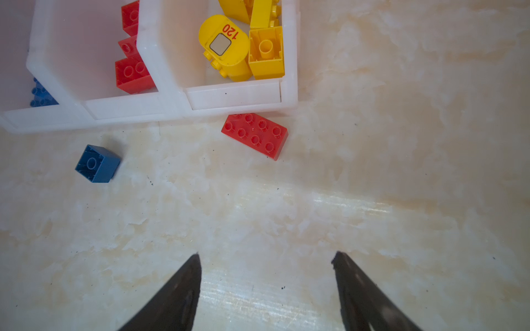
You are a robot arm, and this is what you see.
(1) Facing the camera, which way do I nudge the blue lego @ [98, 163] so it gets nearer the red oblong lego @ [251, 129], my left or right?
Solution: left
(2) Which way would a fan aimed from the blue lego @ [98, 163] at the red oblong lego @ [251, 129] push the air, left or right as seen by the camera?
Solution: right
